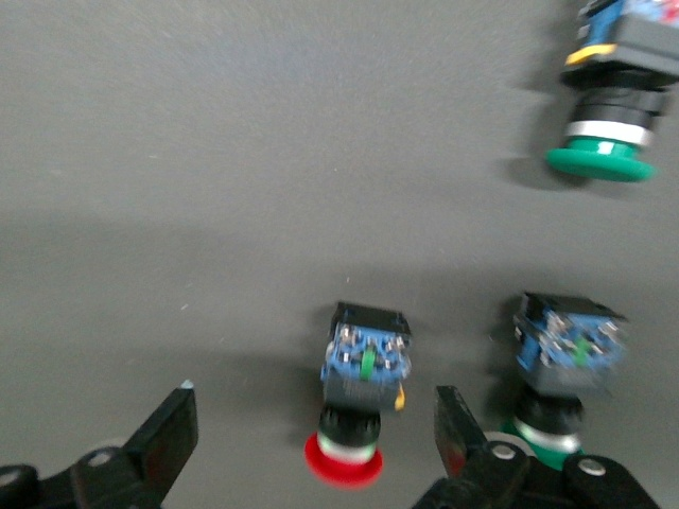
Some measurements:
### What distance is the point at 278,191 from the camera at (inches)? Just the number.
7.3

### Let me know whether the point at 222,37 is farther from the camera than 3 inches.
Yes

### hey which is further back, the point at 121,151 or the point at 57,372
point at 57,372

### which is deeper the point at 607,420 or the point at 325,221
point at 607,420

